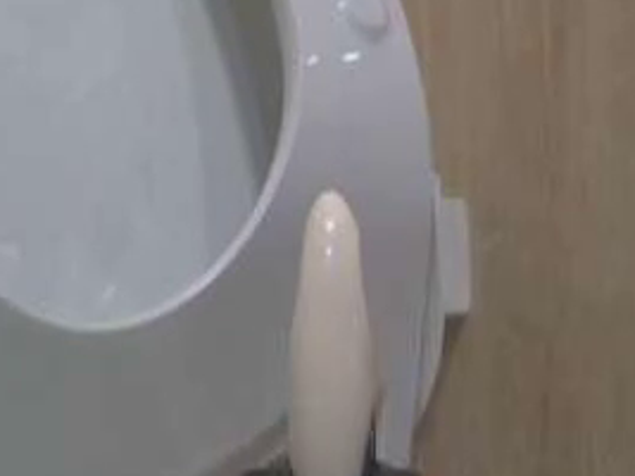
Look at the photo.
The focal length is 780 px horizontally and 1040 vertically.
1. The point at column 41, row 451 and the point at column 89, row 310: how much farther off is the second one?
3.1 inches
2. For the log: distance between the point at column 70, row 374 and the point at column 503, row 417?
23.2 inches
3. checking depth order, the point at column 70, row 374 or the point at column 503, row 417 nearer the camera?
the point at column 70, row 374
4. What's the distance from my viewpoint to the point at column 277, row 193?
14.1 inches
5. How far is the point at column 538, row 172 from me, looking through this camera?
30.6 inches
